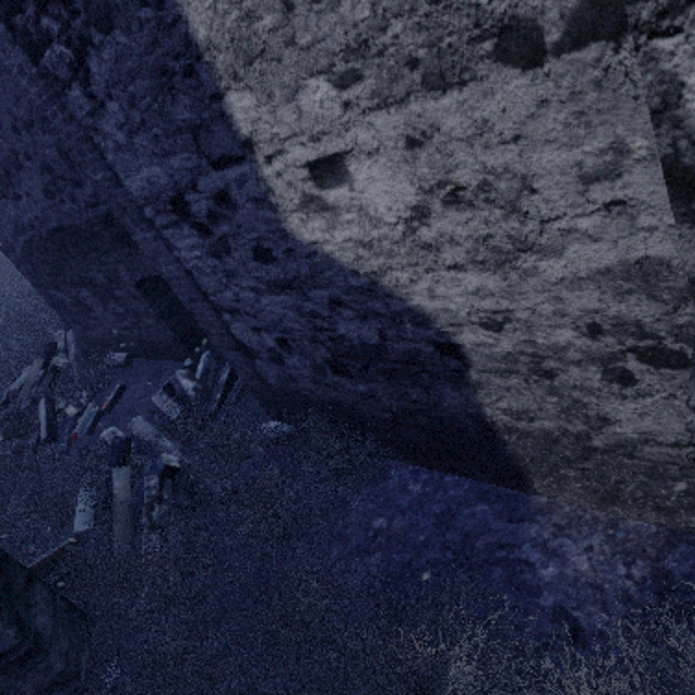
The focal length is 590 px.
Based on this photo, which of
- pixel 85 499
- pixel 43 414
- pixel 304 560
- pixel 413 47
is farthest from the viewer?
pixel 43 414

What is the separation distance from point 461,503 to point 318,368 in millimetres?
1330

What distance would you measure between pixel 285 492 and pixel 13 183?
5.26m

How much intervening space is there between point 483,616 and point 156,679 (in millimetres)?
2162

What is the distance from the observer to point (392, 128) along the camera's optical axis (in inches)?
97.6

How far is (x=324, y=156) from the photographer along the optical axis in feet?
9.15

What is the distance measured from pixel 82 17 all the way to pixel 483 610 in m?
3.93

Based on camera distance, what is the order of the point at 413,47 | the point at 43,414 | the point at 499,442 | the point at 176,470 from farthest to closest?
1. the point at 43,414
2. the point at 176,470
3. the point at 499,442
4. the point at 413,47

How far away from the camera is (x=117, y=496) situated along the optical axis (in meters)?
5.14

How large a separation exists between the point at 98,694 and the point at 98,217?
4690 millimetres

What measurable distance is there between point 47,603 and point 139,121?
3435 millimetres

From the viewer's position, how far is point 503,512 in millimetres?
3909

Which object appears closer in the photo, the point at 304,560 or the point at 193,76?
the point at 193,76

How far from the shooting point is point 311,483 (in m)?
4.69

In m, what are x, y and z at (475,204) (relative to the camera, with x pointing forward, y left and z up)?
(2.53, -0.51, 0.59)

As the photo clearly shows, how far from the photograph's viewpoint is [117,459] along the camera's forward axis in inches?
221

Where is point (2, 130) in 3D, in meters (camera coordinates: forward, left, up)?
(5.96, 3.75, 2.36)

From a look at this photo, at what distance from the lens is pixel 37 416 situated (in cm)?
838

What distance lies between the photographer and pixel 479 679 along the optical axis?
2738mm

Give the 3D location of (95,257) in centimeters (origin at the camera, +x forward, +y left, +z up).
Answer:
(711, 321, 114)

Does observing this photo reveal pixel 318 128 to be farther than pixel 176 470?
No

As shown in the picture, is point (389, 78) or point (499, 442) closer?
point (389, 78)

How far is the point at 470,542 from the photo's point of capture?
3846 mm
